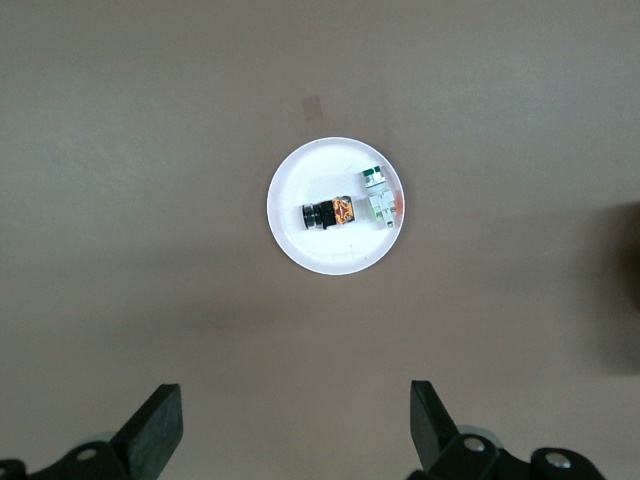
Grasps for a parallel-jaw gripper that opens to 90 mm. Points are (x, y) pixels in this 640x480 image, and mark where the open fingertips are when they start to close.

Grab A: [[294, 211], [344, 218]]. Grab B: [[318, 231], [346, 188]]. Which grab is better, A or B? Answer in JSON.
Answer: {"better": "B", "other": "finger_hits_object"}

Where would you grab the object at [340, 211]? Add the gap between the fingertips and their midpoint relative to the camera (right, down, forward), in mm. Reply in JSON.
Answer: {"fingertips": [[324, 192], [332, 233]], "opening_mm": 58, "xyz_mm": [8, -42, 534]}

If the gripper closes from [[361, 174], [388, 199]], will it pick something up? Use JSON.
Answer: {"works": false, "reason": "finger_hits_object"}

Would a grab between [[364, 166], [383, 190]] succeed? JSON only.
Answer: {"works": false, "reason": "finger_hits_object"}

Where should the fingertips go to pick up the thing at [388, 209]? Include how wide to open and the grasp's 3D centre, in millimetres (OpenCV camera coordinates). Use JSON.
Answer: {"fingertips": [[361, 203], [396, 190]], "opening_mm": 50, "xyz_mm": [76, -64, 525]}

